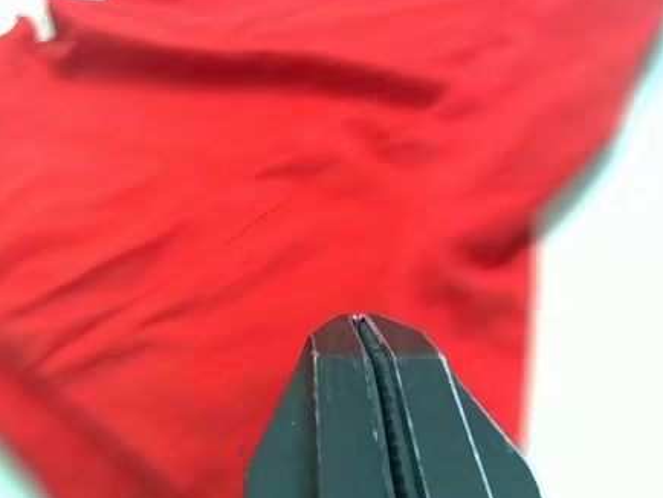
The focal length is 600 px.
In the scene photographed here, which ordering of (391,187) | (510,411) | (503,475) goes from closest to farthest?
(503,475), (510,411), (391,187)

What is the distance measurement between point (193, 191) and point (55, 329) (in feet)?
0.210

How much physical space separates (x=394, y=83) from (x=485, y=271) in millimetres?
104

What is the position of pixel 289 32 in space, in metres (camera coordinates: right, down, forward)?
(-0.018, -0.090, 0.256)

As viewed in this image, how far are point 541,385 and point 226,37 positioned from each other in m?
0.195

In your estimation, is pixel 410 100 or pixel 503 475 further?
pixel 410 100

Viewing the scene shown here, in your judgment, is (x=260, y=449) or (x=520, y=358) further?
(x=520, y=358)

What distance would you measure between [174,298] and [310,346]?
9.4cm

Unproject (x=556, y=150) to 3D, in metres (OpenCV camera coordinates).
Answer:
(0.070, -0.030, 0.194)

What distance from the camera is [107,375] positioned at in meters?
0.148

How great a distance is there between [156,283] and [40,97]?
0.439 ft

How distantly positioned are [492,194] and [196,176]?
0.097 metres

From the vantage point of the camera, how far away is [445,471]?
0.200ft

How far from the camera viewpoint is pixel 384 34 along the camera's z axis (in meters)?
0.254

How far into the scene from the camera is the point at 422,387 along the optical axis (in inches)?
2.73

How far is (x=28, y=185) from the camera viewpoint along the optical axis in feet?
0.696

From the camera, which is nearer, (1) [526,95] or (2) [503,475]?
(2) [503,475]

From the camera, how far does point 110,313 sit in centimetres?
16.4

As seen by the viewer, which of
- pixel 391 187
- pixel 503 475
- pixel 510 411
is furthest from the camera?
pixel 391 187

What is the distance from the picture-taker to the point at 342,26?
259 mm

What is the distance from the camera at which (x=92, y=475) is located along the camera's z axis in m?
0.128

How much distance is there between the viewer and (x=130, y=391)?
0.470 feet

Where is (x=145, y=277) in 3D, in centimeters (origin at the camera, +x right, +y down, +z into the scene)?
(-5.5, 0.8, 17.3)
